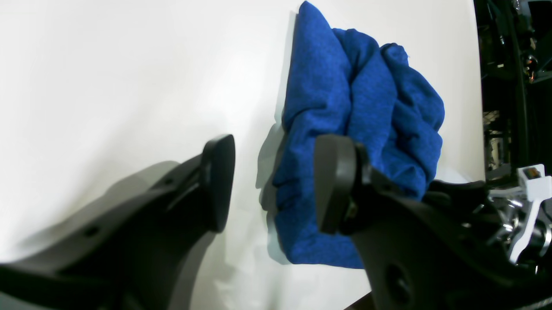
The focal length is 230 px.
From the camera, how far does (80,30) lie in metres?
0.108

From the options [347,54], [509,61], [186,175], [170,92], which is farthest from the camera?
[509,61]

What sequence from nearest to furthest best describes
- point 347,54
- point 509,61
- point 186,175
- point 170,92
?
point 186,175 < point 170,92 < point 347,54 < point 509,61

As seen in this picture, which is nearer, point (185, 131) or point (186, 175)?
point (186, 175)

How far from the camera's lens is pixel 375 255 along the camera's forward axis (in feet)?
0.257

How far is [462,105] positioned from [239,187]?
0.529 m

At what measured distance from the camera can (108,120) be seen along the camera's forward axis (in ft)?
0.379

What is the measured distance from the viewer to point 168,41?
0.433ft

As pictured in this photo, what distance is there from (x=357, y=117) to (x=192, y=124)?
115 millimetres

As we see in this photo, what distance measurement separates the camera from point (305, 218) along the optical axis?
0.533 feet

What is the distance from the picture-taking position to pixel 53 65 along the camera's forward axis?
103 millimetres

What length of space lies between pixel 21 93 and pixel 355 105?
0.183 m

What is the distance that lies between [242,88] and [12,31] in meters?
0.109

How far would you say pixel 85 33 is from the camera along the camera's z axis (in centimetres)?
10.9

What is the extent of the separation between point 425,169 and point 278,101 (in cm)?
13.8

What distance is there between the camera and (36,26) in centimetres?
9.9

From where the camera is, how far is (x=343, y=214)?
0.284 ft

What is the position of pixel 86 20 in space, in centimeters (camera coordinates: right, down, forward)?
(-9.2, -6.5, 10.9)

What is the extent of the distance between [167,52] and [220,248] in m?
0.124

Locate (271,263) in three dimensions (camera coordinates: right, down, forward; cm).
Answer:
(-0.7, 8.2, 18.0)

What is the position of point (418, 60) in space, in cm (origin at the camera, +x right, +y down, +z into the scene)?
(20.2, -14.2, 34.0)

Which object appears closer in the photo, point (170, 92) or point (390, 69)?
point (170, 92)
